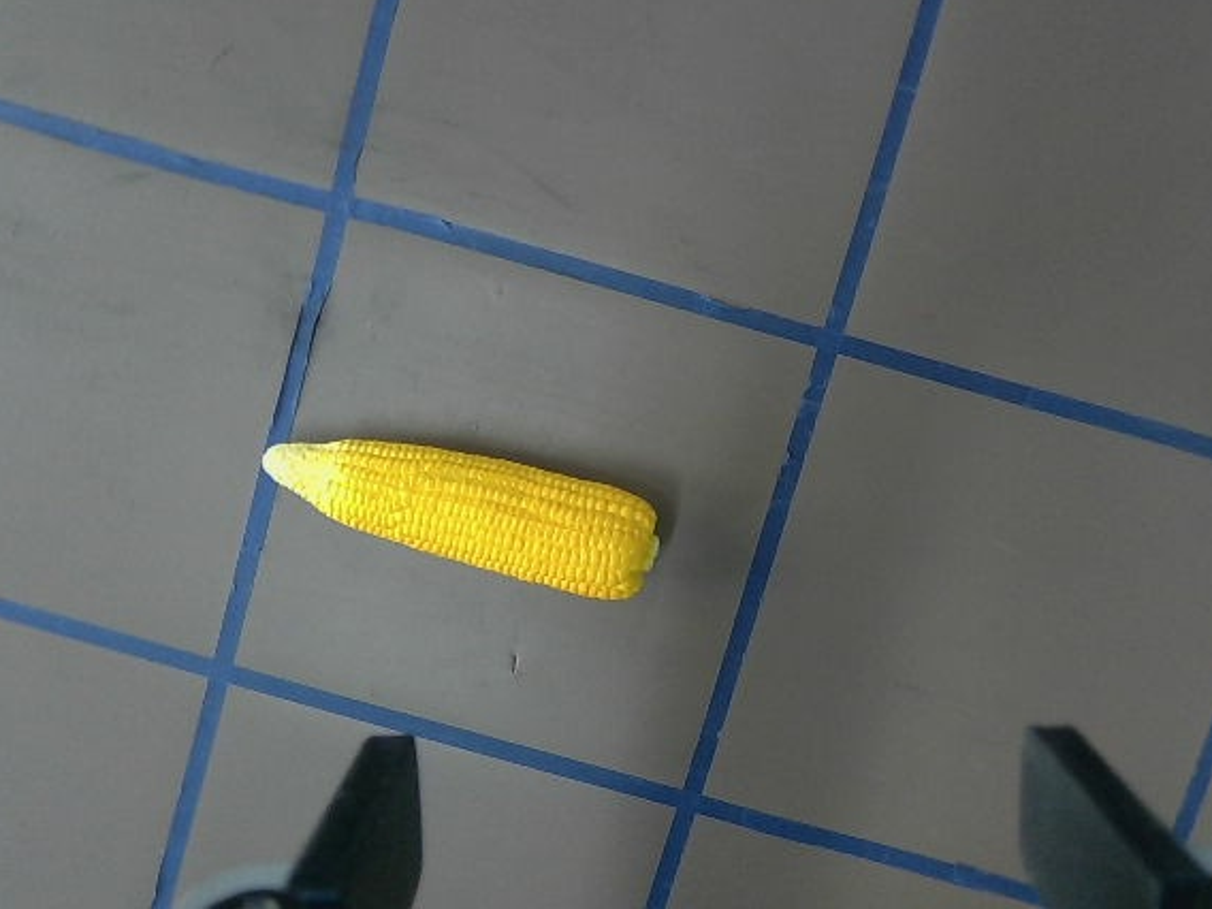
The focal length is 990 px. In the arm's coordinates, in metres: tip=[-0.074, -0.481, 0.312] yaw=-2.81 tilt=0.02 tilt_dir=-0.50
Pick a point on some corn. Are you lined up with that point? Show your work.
Corn: pixel (540, 525)
Where the gripper would land: (670, 459)
Error right in the picture ≈ -0.058 m
Error up in the picture ≈ -0.022 m
Picture right, in the arm's axes = (cos(yaw), sin(yaw)) = (cos(-2.81), sin(-2.81)) = (-0.946, -0.326)
Picture up, in the arm's axes = (-sin(yaw), cos(yaw)) = (0.326, -0.946)
Move = error right × picture right + error up × picture up = -0.058 × (-0.946, -0.326) + (-0.022) × (0.326, -0.946) = (0.048, 0.040) m
New position = tip + move = (-0.074, -0.481) + (0.048, 0.040) = (-0.026, -0.441) m
Length of the move = √(0.048² + 0.040²) = 0.062 m
Lined up (within 0.02 m)? 0.062 ≥ 0.02, so no
